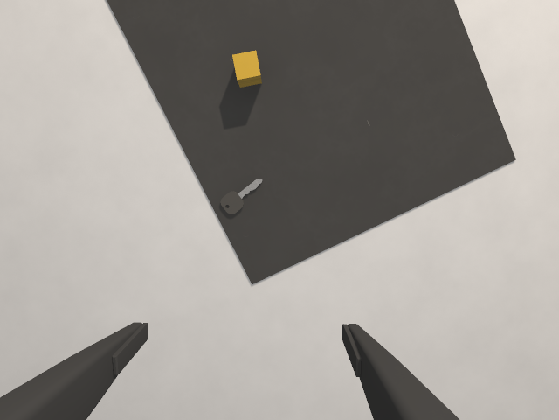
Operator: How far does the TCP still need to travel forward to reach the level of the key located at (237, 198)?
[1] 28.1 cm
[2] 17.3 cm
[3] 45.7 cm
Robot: 2
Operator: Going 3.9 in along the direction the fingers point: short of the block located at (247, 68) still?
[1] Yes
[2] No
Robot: 1
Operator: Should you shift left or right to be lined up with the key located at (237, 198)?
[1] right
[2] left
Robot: 2
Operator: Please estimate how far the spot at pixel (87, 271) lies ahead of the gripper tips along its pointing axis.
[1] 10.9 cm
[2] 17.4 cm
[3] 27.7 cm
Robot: 2
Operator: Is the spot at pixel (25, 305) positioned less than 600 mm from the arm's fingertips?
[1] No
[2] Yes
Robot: 2
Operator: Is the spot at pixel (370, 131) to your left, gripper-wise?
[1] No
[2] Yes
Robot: 1
